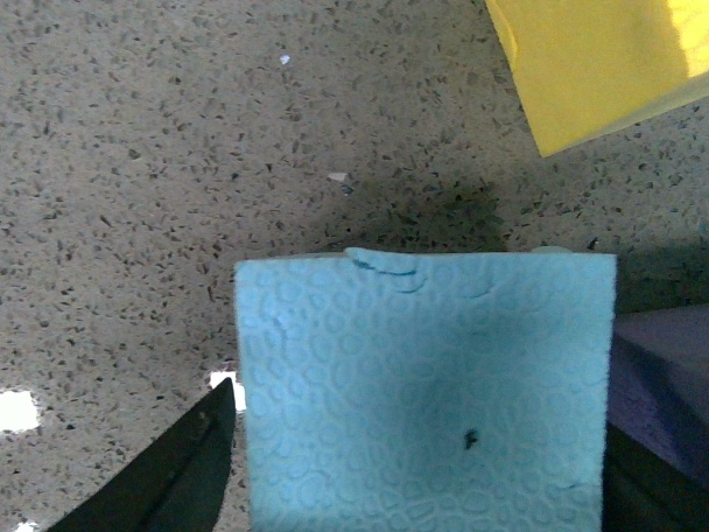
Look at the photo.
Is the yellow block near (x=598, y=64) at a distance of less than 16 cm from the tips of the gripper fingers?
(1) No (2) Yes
(2) Yes
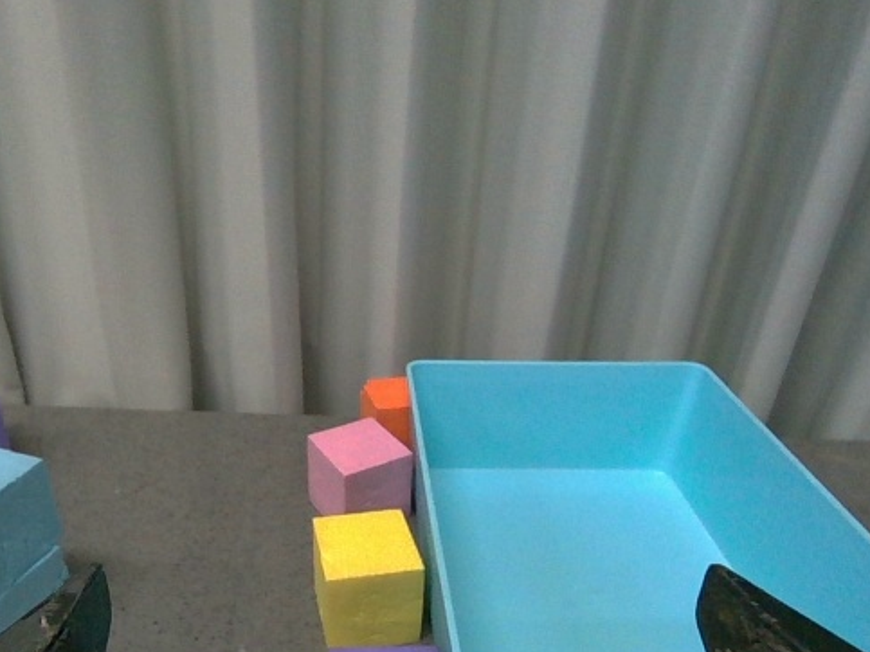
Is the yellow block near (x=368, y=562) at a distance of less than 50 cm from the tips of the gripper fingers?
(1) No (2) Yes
(2) Yes
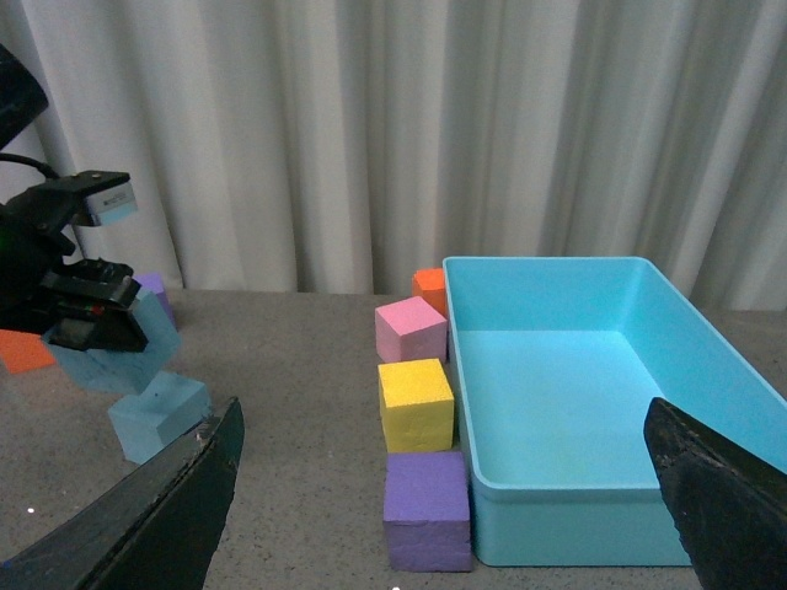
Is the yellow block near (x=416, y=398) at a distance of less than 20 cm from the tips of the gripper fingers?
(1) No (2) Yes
(1) No
